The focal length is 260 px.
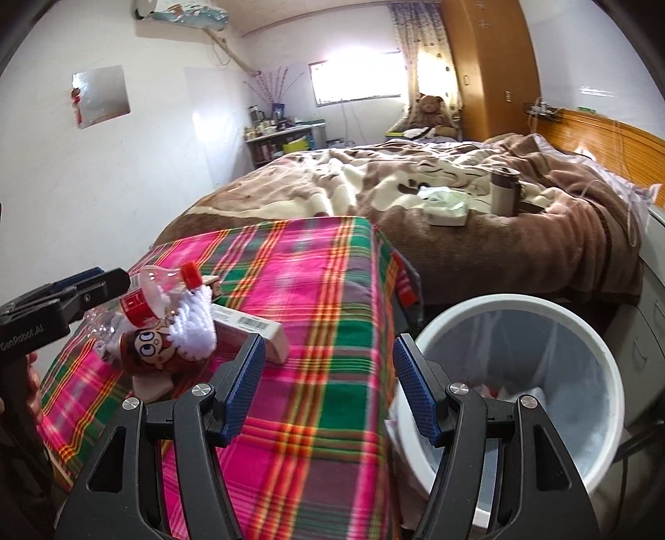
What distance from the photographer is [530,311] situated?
0.219 meters

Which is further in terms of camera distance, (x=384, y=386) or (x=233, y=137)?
(x=233, y=137)

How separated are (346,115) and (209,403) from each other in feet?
9.233

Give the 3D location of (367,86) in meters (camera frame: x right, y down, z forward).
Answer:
(0.423, -1.927, 2.058)

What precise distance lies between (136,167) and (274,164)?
0.876 metres

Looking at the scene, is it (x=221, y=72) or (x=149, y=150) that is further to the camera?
(x=221, y=72)

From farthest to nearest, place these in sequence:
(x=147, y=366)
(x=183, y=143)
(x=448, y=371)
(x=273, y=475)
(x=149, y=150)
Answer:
(x=183, y=143), (x=149, y=150), (x=448, y=371), (x=147, y=366), (x=273, y=475)

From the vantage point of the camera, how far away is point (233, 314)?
248mm

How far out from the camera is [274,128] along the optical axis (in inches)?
88.10

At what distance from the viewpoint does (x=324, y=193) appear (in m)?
0.772

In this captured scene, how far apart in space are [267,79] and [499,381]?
308.6cm

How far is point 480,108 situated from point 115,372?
2.368 meters

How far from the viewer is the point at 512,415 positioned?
0.197 ft

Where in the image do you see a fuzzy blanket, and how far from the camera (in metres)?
(520,249), 0.451 metres

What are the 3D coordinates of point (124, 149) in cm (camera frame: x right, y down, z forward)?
(-118.2, -74.5, 101.7)

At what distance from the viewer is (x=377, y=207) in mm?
641

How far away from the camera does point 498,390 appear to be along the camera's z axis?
25.5 centimetres

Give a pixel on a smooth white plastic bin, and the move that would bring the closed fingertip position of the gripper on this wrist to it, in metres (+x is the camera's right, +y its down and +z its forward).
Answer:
[515, 308], offset (0.211, -0.001, 0.099)

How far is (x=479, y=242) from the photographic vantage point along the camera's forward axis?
1.585ft
